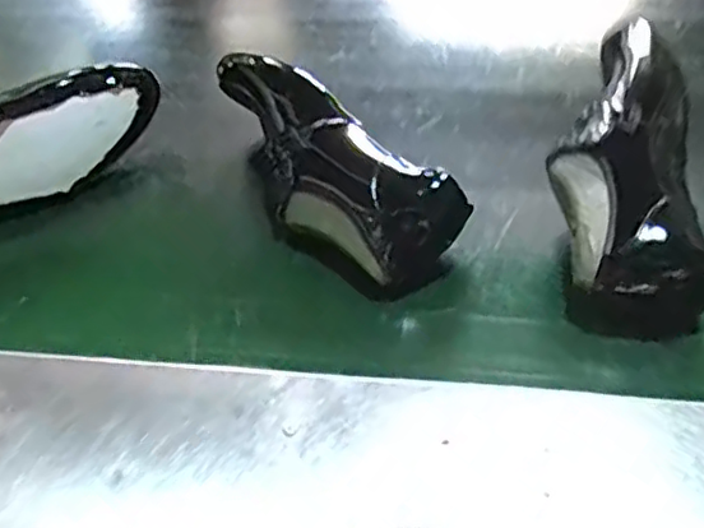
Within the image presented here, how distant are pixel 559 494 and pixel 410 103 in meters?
0.41

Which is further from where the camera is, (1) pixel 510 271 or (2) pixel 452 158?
(2) pixel 452 158

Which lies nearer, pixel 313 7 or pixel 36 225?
pixel 36 225

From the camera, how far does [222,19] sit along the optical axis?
848 mm

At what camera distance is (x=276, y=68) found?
71.3 cm

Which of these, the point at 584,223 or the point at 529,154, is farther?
the point at 529,154

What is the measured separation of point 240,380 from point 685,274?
0.31 m

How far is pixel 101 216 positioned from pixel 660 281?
0.48 m

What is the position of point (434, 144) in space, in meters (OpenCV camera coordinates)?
(0.074, -0.108, 0.708)

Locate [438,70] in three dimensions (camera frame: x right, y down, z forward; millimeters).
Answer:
(85, -191, 773)

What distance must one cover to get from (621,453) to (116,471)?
1.007 feet

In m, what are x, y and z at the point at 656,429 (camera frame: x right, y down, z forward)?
(0.184, 0.100, 0.474)

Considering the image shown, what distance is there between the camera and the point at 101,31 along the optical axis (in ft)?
3.26

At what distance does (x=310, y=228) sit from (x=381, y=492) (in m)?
0.23

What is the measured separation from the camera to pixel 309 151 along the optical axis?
0.60 metres

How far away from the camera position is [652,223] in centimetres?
52.8

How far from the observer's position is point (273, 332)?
589mm

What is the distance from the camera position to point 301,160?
0.61m

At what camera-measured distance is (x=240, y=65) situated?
70.3 centimetres

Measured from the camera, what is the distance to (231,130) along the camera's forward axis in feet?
2.52

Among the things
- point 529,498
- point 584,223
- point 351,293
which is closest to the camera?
point 529,498

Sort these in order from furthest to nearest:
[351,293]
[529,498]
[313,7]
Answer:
[313,7] → [351,293] → [529,498]

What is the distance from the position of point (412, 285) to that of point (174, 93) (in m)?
0.34
